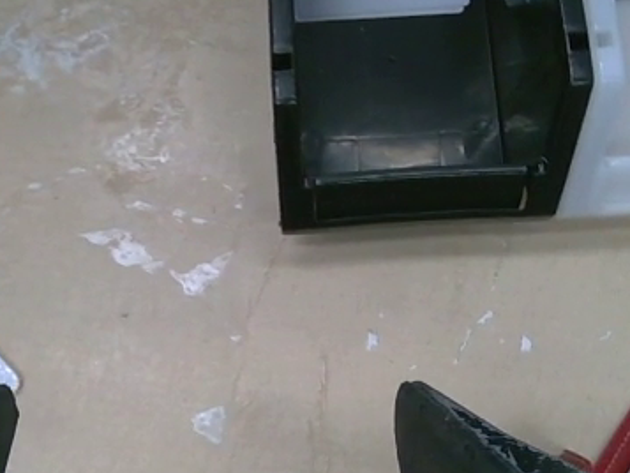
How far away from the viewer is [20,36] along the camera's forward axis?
350 mm

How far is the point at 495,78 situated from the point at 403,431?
0.825ft

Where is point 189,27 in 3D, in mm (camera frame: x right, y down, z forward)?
(-65, -107, 355)

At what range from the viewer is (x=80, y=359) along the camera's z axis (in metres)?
0.317

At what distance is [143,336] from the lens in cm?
32.1

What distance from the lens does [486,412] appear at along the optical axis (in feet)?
1.053

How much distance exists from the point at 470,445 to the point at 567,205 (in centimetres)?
22.1

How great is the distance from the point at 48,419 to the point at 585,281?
0.860 ft

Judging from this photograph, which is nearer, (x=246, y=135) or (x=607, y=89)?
(x=607, y=89)

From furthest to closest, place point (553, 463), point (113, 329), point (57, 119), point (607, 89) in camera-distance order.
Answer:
point (57, 119)
point (113, 329)
point (607, 89)
point (553, 463)

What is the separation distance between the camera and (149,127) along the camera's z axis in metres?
0.343

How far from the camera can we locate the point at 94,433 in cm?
31.1

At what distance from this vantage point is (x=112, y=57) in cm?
35.0

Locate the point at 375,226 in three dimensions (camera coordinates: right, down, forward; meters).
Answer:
(0.028, -0.004, 0.336)

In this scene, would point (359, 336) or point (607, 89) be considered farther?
point (359, 336)

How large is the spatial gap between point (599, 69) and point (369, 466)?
0.190 meters

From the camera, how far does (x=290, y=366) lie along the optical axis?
1.054 ft

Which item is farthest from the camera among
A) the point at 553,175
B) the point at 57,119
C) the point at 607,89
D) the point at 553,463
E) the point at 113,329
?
the point at 57,119

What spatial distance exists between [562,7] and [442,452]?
0.214 m

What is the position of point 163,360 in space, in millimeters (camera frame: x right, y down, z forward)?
(-72, 59, 319)

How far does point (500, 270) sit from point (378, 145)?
8.3cm

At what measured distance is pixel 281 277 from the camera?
33.0 centimetres

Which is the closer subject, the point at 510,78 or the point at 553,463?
the point at 553,463
